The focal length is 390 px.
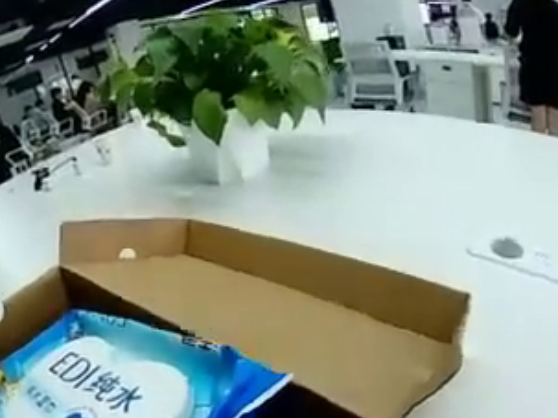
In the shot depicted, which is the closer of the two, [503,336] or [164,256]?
[503,336]

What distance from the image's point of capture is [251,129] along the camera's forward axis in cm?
64.6

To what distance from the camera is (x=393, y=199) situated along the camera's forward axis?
20.32 inches

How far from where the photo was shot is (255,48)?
20.65 inches

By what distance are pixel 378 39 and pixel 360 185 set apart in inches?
201.08

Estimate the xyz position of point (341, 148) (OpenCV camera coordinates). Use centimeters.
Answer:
(12.5, -12.1, 75.4)

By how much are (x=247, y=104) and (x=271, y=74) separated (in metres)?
0.056

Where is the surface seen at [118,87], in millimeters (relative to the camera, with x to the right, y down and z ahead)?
(-243, -207, 571)

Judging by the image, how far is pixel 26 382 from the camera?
0.492 ft

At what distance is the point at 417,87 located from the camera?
3116 millimetres

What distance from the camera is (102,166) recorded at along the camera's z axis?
1009 mm

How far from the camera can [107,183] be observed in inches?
33.03

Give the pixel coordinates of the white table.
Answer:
(551,337)

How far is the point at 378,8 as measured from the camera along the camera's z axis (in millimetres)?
4711

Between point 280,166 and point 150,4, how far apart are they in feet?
20.213

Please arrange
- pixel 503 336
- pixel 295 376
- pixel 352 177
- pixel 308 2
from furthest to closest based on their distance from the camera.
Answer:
1. pixel 308 2
2. pixel 352 177
3. pixel 503 336
4. pixel 295 376

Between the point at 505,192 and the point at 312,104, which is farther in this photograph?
the point at 312,104

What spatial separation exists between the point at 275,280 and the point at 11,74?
6.777 m
